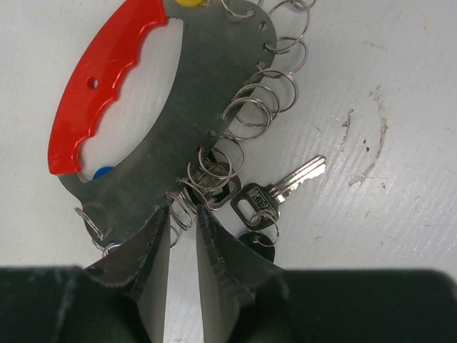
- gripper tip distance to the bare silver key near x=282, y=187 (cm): 5.3
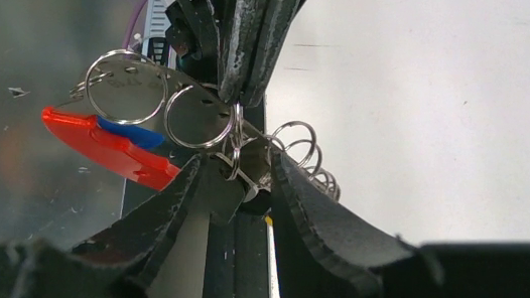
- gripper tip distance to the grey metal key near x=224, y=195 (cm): 1.7
